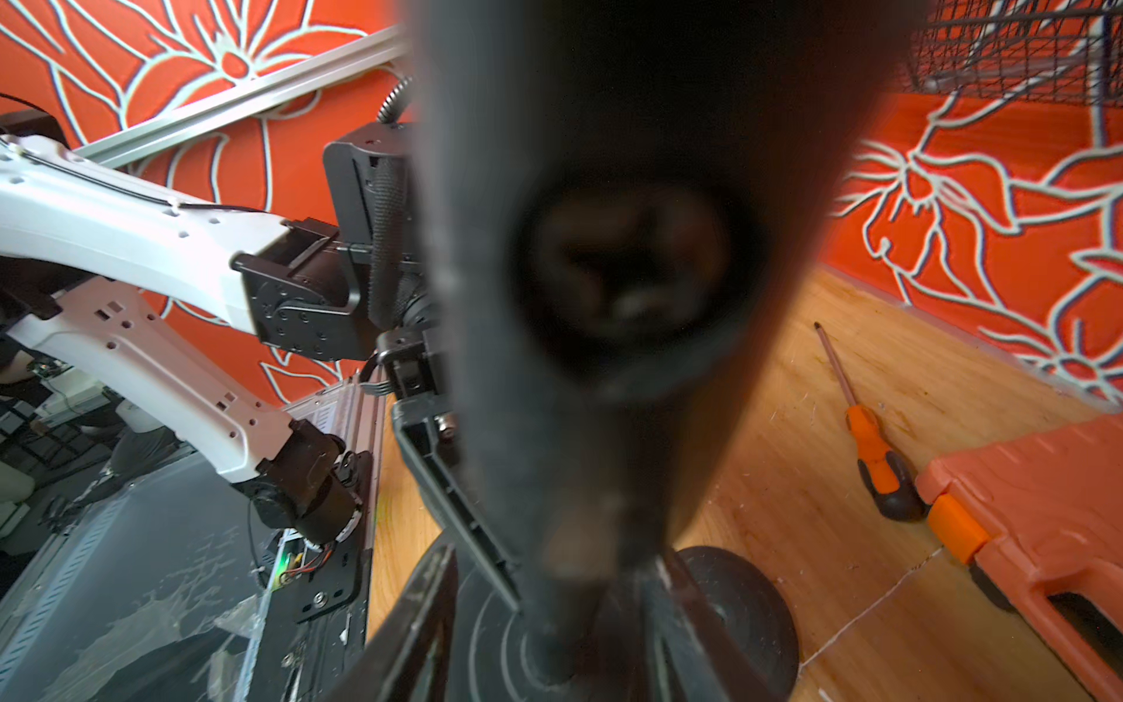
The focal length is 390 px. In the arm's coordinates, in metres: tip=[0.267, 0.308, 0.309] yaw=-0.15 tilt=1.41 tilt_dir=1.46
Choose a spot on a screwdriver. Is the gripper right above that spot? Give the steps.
Screwdriver: at (883, 469)
Going straight down, the gripper lands: below the image
Error right in the image ≈ 0.234 m
Error up in the image ≈ 0.171 m
Image right, in the arm's axes = (cos(yaw), sin(yaw)) = (cos(-0.15), sin(-0.15)) = (0.989, -0.149)
Image up, in the arm's axes = (-sin(yaw), cos(yaw)) = (0.149, 0.989)
Move = error right × image right + error up × image up = 0.234 × (0.989, -0.149) + 0.171 × (0.149, 0.989) = (0.257, 0.134) m
New position = tip + move = (0.267, 0.308) + (0.257, 0.134) = (0.524, 0.442) m
Distance to move = √(0.257² + 0.134²) = 0.290 m
Lined up (within 0.02 m)? 0.290 ≥ 0.02, so no
